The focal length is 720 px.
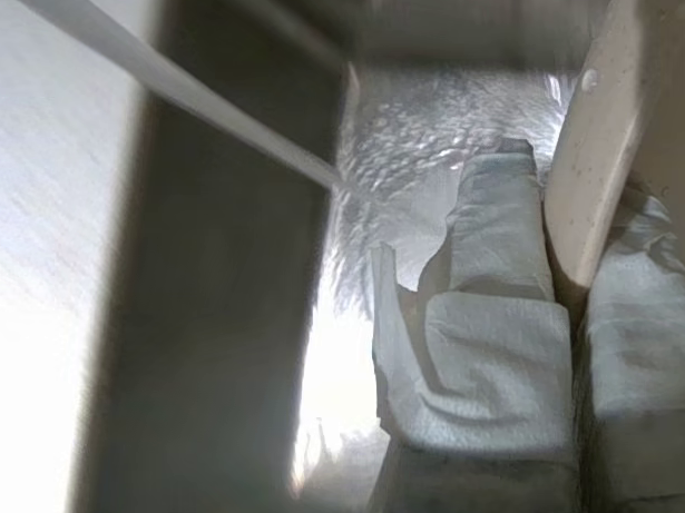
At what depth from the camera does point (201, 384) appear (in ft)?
1.606

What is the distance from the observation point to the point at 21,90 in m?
0.435

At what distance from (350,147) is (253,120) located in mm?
99

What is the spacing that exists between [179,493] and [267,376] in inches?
3.81

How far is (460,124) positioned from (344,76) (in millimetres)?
101

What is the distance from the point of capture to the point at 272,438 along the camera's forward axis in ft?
1.793

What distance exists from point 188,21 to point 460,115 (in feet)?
0.677

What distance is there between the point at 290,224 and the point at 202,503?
0.642 ft

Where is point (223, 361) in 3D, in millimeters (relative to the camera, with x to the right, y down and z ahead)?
(-76, 68, 504)

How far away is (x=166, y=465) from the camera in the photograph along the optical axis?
47.2 cm

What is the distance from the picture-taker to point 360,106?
0.577 metres

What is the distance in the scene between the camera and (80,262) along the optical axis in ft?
1.401

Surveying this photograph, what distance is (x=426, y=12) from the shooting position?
0.481 metres

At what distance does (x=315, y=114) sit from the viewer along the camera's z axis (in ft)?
1.816

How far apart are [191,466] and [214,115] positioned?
22.3cm

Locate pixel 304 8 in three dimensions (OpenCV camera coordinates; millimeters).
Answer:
(-25, -170, 498)

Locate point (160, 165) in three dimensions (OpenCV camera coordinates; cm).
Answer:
(-10.3, -5.4, 44.6)

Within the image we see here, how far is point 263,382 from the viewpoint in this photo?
1.759ft
